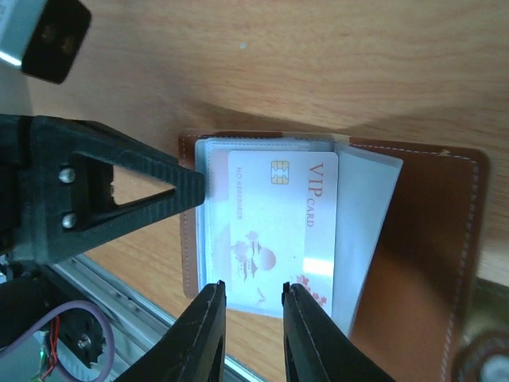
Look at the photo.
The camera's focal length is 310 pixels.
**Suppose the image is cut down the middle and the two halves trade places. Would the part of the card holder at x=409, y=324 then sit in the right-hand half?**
no

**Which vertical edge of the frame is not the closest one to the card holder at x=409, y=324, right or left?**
left

